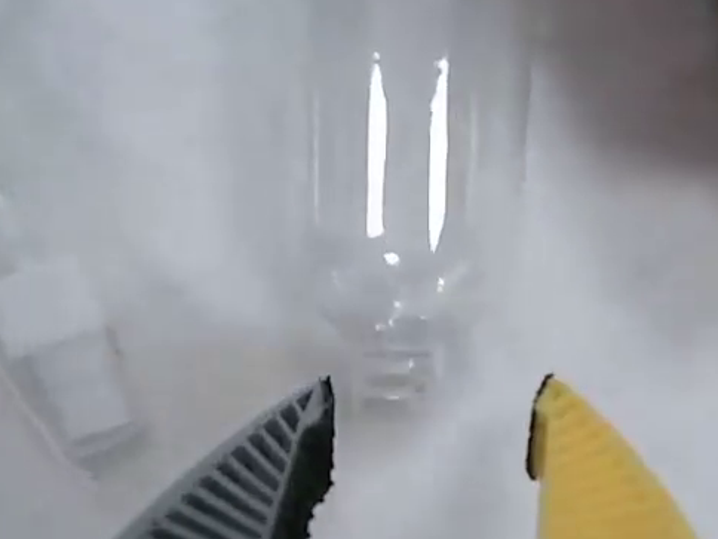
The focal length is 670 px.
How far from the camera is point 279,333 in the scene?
0.512 ft

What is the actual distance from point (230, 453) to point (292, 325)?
0.051 metres

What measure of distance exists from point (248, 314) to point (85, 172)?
51 mm

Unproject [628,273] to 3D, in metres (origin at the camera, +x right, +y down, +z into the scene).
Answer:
(0.057, 0.001, 0.139)

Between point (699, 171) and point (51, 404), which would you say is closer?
point (699, 171)

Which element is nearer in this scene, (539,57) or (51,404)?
(539,57)

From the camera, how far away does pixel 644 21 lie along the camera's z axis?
135 mm

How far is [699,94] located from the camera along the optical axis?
13.4 centimetres

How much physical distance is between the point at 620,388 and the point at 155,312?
10.8cm

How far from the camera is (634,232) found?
0.454 feet

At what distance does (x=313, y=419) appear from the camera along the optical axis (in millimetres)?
117

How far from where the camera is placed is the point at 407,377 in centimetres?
15.0

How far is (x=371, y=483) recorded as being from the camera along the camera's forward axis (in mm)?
155

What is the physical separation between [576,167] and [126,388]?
11.7cm

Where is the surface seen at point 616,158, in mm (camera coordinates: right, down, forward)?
(53, -23, 138)

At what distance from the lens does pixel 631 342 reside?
0.140m

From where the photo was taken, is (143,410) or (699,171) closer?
(699,171)

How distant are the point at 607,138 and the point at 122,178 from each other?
0.357 feet

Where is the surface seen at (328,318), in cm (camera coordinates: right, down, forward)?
(-0.7, 1.1, 15.3)

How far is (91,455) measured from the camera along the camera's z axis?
0.555 feet

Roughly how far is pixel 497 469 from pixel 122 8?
13.4 centimetres
